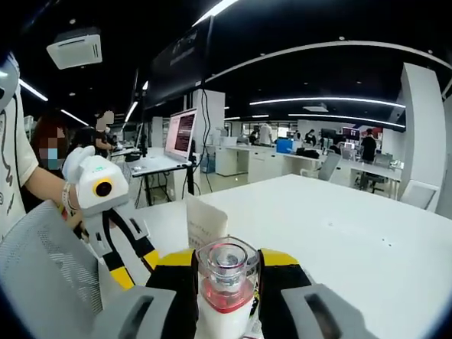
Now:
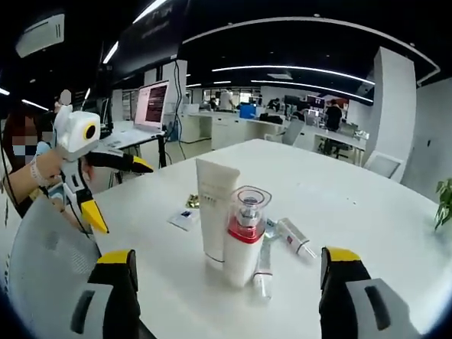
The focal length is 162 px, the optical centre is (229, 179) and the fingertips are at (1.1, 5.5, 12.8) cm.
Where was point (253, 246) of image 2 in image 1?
[231, 314]
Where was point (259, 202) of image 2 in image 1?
[240, 262]
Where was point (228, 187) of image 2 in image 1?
[215, 233]
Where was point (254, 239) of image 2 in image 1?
[231, 309]
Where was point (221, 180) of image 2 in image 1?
[209, 225]
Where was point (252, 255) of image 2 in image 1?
[232, 322]
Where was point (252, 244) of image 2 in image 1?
[229, 313]
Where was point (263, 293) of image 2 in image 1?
out of view
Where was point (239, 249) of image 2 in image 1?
[214, 316]
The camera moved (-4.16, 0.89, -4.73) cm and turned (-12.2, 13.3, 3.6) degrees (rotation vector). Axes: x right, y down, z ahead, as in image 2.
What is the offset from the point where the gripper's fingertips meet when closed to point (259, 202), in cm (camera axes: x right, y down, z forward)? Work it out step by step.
In image 1: (240, 262)
Lens distortion: small
With the camera's turn undone = (240, 262) rotated by (12.2, -13.3, -3.6) degrees = (206, 223)
Shift in x = 206 - 259 = -53 px
Pixels from centre = 206 - 229 = -23 px
Depth = (focal length * move right - pixels from centre * move ahead) / shift = (162 * (-4.16) - (-23) * (-4.73)) / (-53) = (-673.92 - 108.79) / (-53) = -782.71 / (-53) = 14.8 cm
Right of the camera = (x - centre x) * depth / focal length = (259 - 229) * 14.8 / 162 = 2.7 cm
Down from the camera = (y - centre y) * depth / focal length = (202 - 179) * 14.8 / 162 = 2.1 cm
From the fingertips = (right, down, depth) - fingertips = (2.7, 2.1, 14.8) - (1.1, 5.5, 12.8) = (1.6, -3.4, 2.0) cm
Between the fingers? no
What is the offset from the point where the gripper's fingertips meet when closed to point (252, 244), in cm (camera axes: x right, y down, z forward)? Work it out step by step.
In image 1: (229, 313)
Lens distortion: noticeable, but triangulation still works here
With the camera's turn undone = (229, 313) rotated by (12.2, -13.3, -3.6) degrees = (200, 266)
Shift in x = 200 - 252 = -52 px
Pixels from centre = 200 - 229 = -29 px
Depth = (focal length * move right - pixels from centre * move ahead) / shift = (162 * (-4.16) - (-29) * (-4.73)) / (-52) = (-673.92 - 137.17) / (-52) = -811.09 / (-52) = 15.6 cm
Right of the camera: about 2.4 cm
Down from the camera: about 6.7 cm
From the fingertips = (right, down, depth) - fingertips = (2.4, 6.7, 15.6) - (1.1, 5.5, 12.8) = (1.3, 1.2, 2.8) cm
Between the fingers? no
